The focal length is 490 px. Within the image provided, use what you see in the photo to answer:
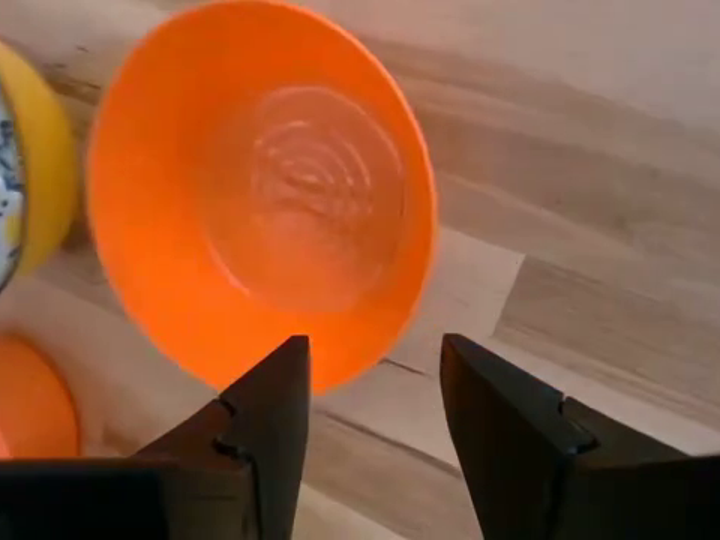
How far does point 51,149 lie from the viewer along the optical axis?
17.4 cm

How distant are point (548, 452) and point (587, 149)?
115mm

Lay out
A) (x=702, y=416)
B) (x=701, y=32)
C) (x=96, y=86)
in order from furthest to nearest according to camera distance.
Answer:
1. (x=96, y=86)
2. (x=702, y=416)
3. (x=701, y=32)

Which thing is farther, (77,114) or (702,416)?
(77,114)

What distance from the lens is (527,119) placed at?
153 millimetres

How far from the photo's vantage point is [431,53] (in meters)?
0.157

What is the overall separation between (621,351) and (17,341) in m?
0.294

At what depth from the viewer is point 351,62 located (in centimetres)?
13.7

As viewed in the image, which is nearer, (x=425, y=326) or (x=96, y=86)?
(x=425, y=326)

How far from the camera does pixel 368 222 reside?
17.7cm

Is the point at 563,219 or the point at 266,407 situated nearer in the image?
the point at 266,407

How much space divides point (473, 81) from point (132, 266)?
0.133 metres

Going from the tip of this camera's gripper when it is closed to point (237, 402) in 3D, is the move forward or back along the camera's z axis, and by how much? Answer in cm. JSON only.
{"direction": "back", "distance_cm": 4.0}

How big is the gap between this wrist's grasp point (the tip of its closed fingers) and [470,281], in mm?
71

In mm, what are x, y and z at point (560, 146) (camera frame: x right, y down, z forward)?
(61, -38, 152)

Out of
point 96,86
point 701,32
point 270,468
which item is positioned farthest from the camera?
point 96,86

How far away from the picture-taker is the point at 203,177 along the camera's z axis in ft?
0.622

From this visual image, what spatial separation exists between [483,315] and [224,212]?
0.108 meters

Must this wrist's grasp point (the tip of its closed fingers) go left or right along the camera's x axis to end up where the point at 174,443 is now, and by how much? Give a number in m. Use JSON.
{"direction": "left", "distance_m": 0.028}

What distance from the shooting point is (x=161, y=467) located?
3.4 cm

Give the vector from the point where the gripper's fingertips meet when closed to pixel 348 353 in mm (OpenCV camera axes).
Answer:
(-9, 8, 48)

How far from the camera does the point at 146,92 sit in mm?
155

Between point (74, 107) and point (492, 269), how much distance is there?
194 mm

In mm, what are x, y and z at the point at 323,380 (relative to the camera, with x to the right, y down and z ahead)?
(-12, 34, 150)

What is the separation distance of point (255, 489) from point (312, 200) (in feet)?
0.444

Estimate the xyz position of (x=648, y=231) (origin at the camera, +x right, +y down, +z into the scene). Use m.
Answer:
(0.087, -0.012, 0.150)

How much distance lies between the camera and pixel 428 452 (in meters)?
0.193
